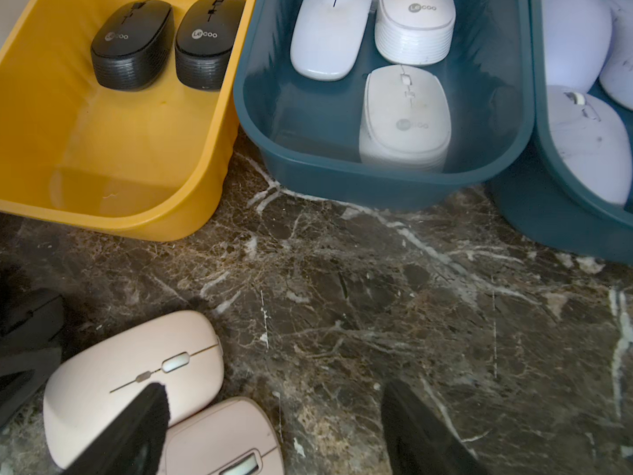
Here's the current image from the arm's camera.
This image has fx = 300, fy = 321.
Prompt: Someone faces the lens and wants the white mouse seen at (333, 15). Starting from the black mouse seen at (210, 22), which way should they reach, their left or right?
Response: left

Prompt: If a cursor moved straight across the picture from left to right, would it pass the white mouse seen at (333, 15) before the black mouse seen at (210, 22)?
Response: no

